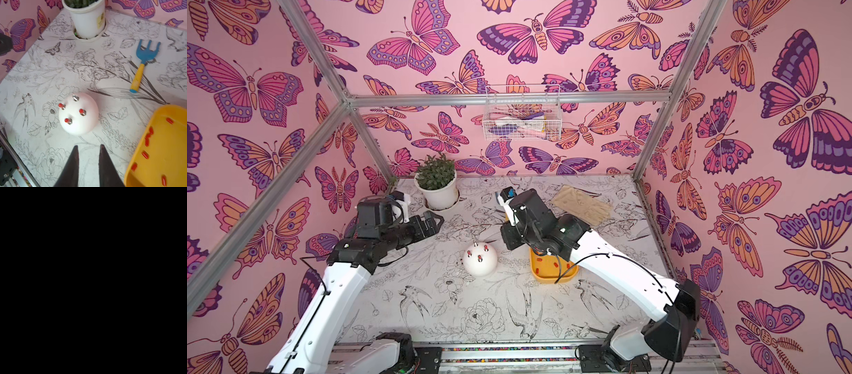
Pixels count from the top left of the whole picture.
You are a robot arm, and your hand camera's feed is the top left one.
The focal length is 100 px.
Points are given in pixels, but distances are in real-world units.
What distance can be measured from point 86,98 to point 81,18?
0.282m

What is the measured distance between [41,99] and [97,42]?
0.331 m

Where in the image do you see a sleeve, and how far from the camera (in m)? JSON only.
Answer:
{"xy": [145, 154], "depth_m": 0.307}

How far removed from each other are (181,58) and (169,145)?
0.916 feet

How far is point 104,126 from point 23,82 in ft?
1.316

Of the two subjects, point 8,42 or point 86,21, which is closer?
point 8,42

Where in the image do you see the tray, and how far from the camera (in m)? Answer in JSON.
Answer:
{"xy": [181, 161], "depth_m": 0.295}

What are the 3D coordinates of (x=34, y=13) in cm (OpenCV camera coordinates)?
(-31.0, -39.5, 53.3)

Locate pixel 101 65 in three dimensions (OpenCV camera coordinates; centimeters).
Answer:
(3.0, -10.5, 42.6)

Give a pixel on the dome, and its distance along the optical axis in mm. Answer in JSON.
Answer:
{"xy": [83, 126], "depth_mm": 265}

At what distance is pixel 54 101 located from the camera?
40.8 cm

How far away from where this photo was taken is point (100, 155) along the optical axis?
0.278 feet

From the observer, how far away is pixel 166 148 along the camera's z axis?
0.308m

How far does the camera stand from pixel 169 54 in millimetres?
397

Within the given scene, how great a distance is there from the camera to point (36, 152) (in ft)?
1.183

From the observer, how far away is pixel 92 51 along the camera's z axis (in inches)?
17.93

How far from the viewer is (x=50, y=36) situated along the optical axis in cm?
52.5

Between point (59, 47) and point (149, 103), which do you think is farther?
point (59, 47)

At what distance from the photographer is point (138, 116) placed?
347 millimetres

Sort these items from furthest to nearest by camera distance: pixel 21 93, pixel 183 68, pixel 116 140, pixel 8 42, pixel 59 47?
pixel 59 47 → pixel 21 93 → pixel 183 68 → pixel 116 140 → pixel 8 42
